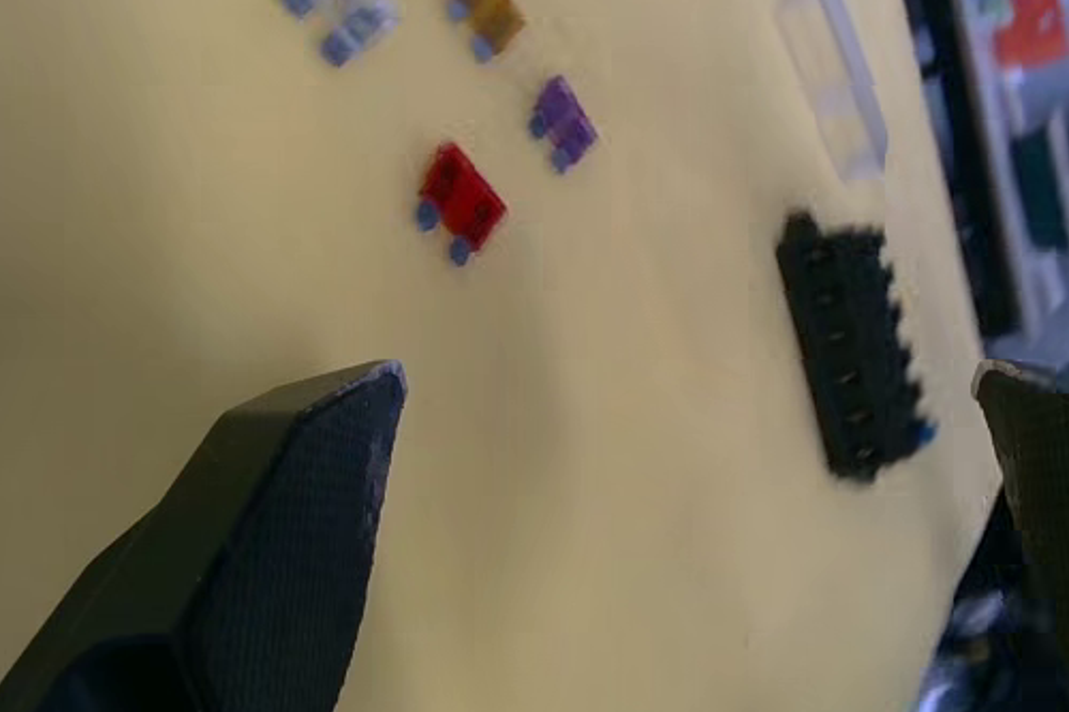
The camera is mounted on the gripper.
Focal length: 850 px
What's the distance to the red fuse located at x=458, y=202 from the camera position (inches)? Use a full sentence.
The distance between the lens and the red fuse located at x=458, y=202 is 6.4in.
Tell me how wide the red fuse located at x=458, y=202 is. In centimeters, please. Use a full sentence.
To fit around the red fuse located at x=458, y=202, the fingers should spread 1.8cm.
